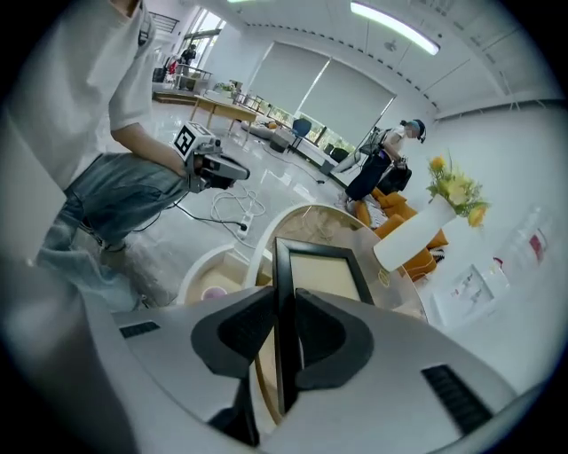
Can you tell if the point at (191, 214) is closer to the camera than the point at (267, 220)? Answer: Yes
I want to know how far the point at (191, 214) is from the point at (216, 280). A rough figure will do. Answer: Roughly 42 cm
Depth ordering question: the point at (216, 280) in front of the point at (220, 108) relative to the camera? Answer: Yes
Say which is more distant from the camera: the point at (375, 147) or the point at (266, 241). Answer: The point at (375, 147)
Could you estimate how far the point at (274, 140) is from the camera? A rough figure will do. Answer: Roughly 230 cm
